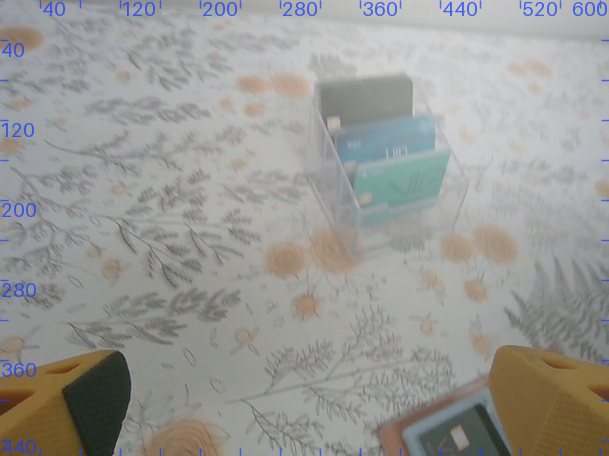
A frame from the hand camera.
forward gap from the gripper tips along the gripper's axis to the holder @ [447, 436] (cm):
8.1
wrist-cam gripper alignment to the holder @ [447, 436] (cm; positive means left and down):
-8.7, +14.0
